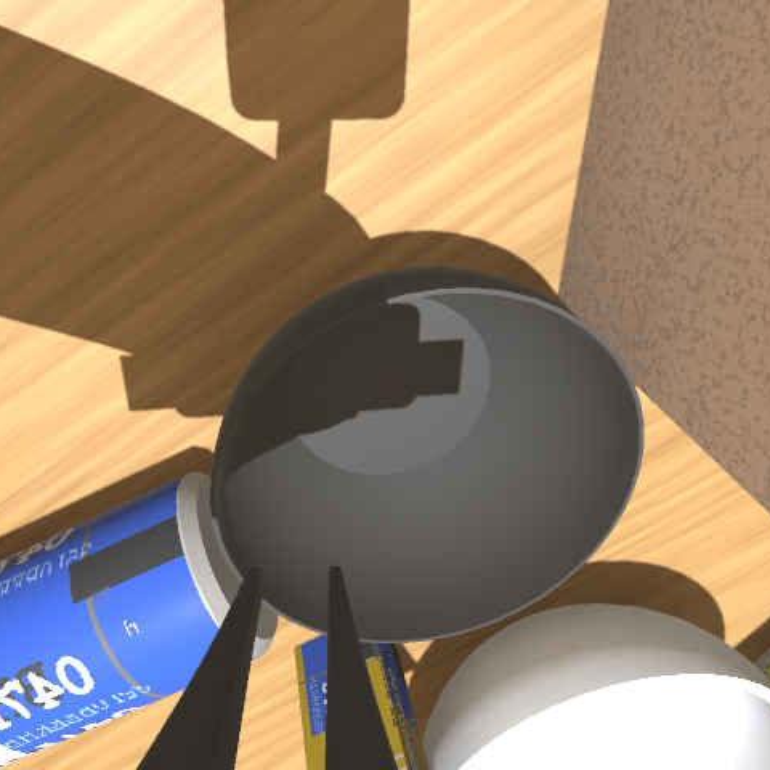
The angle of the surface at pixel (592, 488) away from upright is 8°.
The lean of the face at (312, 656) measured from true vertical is 0°.
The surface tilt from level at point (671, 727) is 54°.
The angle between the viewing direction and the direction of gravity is 32°.
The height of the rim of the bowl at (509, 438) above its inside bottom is 2.3 in.
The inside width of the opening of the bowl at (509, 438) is 4.8 in.
